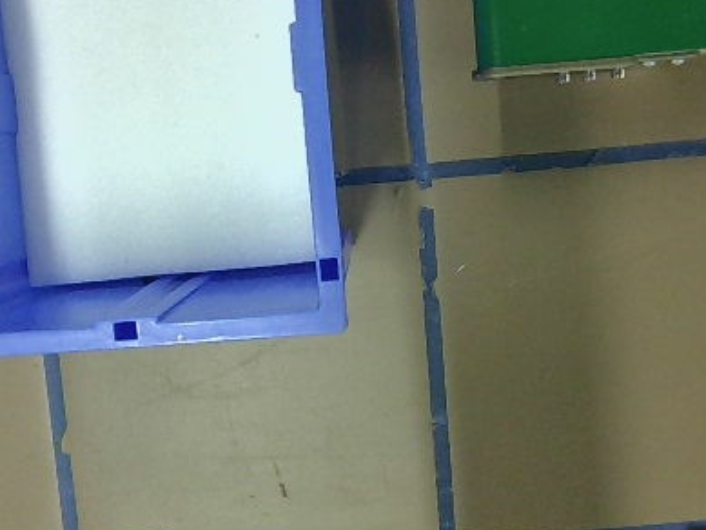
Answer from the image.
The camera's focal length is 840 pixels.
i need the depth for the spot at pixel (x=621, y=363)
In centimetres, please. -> 51.3 cm
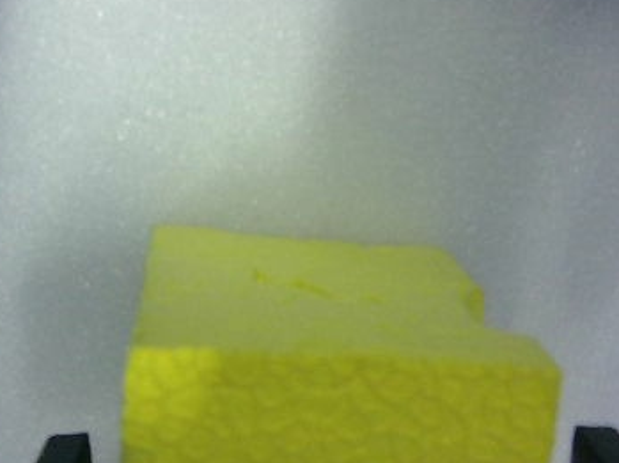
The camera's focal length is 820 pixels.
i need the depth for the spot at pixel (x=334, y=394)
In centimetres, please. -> 11.2 cm
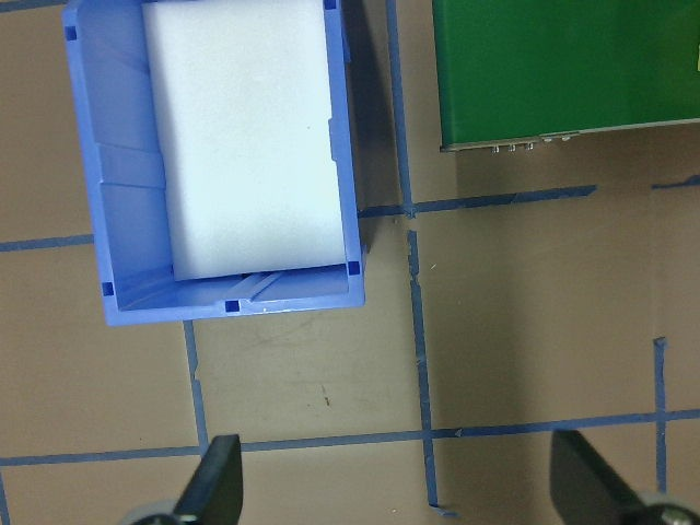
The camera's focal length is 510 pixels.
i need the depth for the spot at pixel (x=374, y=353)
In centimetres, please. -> 52.1 cm
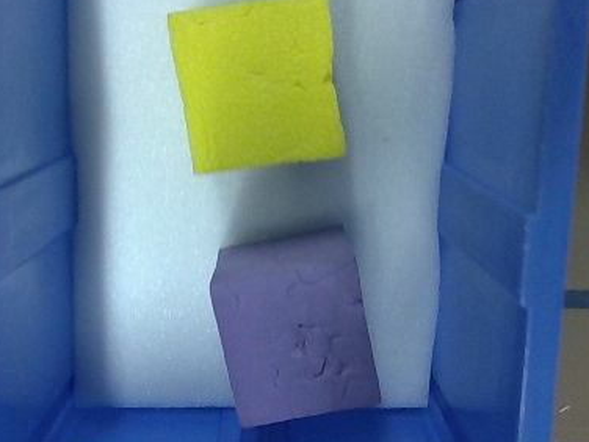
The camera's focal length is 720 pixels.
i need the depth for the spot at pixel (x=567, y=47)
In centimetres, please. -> 22.0 cm
